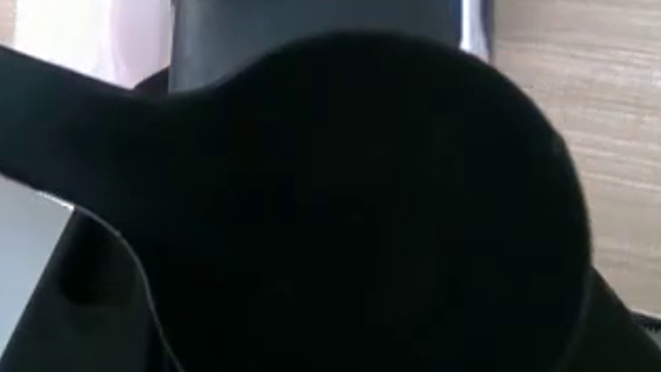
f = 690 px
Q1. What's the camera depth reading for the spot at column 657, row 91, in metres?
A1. 0.404 meters

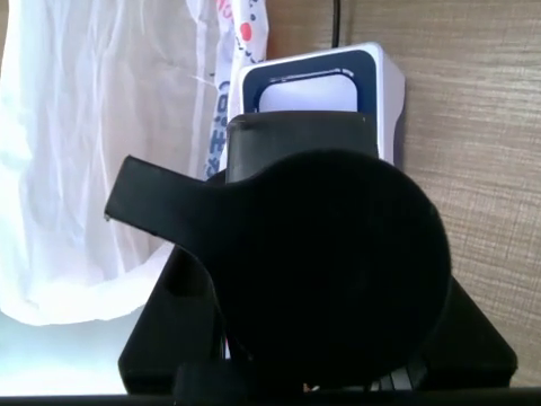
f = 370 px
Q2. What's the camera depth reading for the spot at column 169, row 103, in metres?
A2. 0.345 meters

